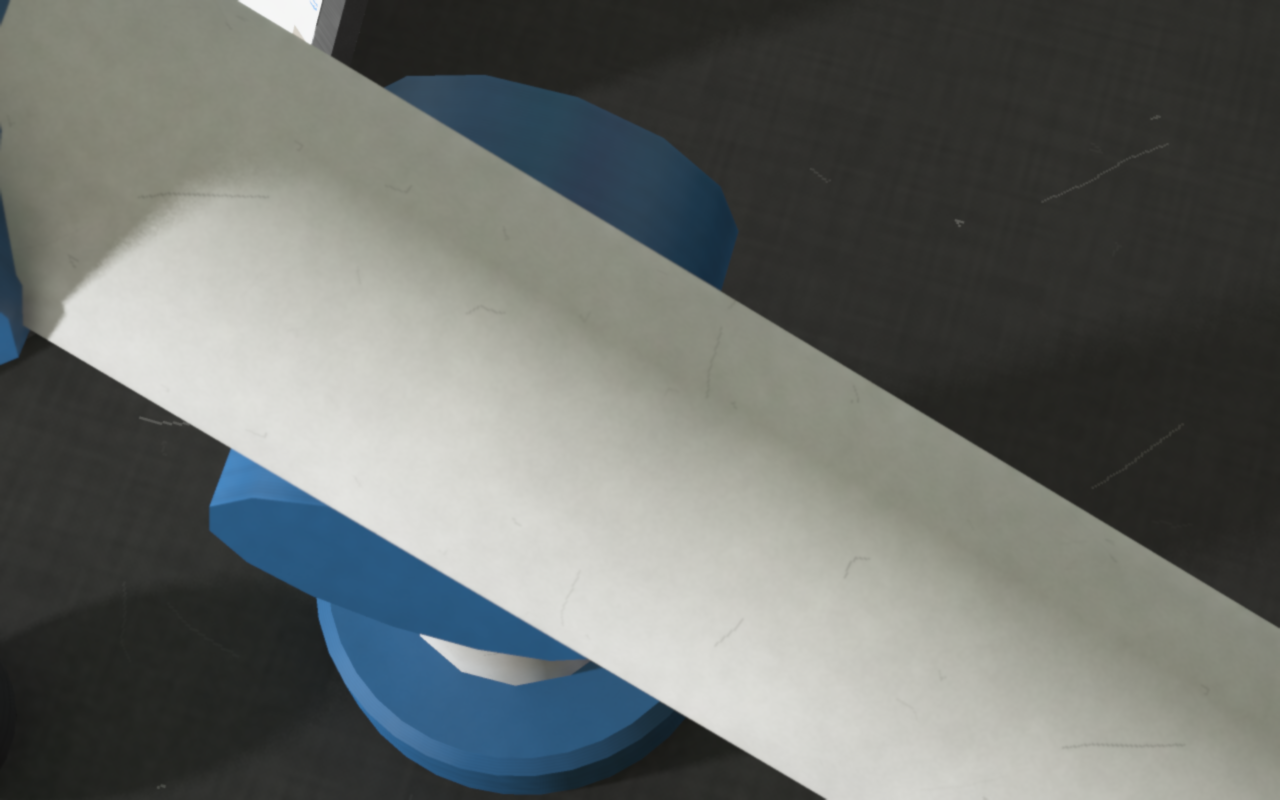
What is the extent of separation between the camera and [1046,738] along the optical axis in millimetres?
335

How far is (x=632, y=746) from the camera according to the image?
558mm

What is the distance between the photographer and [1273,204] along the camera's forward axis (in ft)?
2.11

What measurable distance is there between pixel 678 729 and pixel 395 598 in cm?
16.9

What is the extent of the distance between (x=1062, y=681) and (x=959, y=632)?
19 millimetres

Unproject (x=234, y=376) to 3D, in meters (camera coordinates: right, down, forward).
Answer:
(-0.065, -0.004, 0.334)

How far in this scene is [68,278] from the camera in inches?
13.07

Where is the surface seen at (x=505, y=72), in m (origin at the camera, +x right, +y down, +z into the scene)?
(-0.043, -0.104, 0.663)

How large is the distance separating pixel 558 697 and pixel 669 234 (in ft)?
0.58

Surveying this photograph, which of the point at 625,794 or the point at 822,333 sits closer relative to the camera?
the point at 625,794

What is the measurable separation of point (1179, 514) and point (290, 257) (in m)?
0.36

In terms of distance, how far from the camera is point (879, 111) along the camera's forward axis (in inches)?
25.86

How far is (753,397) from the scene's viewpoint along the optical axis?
1.108 feet

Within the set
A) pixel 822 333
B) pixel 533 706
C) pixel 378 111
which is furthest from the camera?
pixel 822 333

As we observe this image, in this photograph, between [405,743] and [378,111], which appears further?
[405,743]

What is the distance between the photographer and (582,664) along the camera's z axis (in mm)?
556

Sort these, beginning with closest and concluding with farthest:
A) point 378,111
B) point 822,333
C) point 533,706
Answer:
point 378,111
point 533,706
point 822,333

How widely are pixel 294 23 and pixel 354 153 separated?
0.941 ft

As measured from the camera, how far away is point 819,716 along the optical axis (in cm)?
33.9

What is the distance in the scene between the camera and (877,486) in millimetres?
337

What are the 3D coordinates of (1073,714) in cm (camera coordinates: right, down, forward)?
(6.9, 5.0, 33.4)

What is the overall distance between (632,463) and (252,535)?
0.12m
